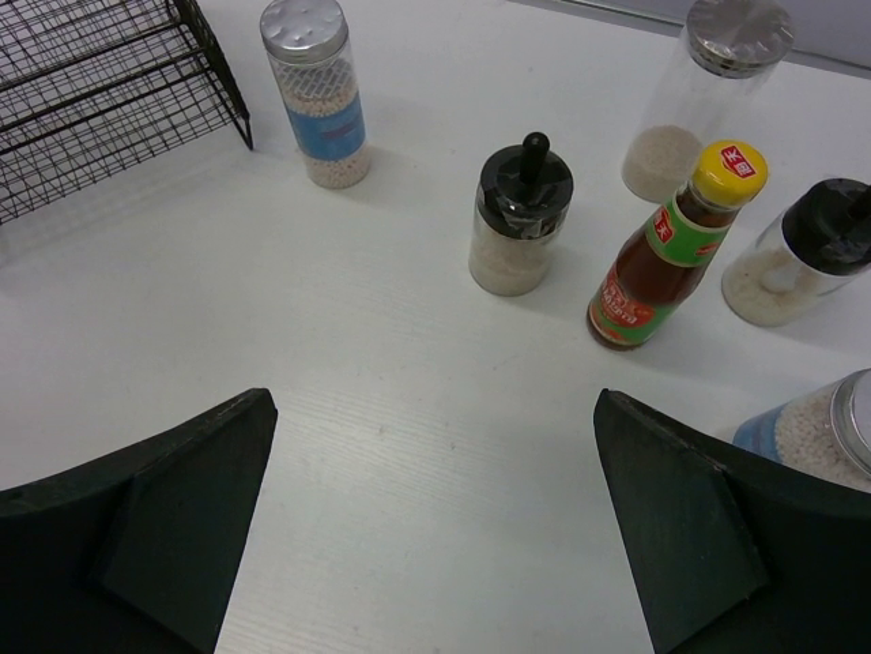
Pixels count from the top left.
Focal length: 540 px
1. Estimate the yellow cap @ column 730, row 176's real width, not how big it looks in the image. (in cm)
Just about 3.2 cm.
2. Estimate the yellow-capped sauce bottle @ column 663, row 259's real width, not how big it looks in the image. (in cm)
Just about 4.4 cm.
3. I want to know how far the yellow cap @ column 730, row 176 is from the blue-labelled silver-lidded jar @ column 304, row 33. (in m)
I'd say 0.272 m.
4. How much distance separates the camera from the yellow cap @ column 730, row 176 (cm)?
Roughly 25.1 cm from the viewpoint.
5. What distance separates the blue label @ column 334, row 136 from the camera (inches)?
Roughly 16.5 in.
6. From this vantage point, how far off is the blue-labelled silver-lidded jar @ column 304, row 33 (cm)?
34.7 cm.
